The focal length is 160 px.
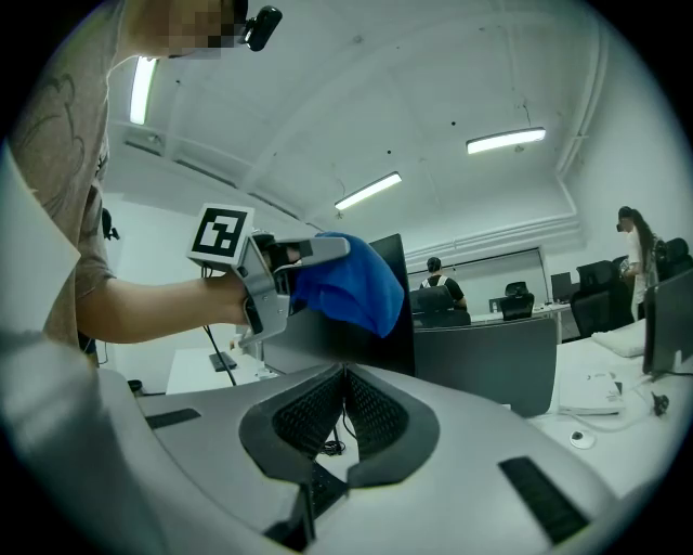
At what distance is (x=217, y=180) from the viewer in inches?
82.88

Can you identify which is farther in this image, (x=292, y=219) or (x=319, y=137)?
(x=292, y=219)

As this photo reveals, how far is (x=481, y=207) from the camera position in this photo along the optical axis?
2436mm

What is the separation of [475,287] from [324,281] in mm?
3787

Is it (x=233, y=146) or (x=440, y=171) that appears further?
(x=440, y=171)

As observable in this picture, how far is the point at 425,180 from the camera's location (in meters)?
2.636

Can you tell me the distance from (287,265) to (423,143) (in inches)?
118.46

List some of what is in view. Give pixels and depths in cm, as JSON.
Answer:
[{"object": "cloth", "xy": [347, 284], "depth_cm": 21.1}]

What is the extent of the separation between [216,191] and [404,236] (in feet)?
12.263

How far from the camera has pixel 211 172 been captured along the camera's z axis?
2.052 meters

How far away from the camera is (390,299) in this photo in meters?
0.212

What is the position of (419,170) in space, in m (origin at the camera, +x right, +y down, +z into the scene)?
(1.296, -1.971, 2.456)

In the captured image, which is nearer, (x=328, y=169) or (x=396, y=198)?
(x=328, y=169)

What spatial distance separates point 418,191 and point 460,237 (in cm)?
126.7

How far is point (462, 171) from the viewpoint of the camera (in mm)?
2274

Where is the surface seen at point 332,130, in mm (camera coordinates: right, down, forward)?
(-196, -2120, 1820)

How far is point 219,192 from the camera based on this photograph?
7.134ft

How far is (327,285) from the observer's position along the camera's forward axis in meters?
0.216
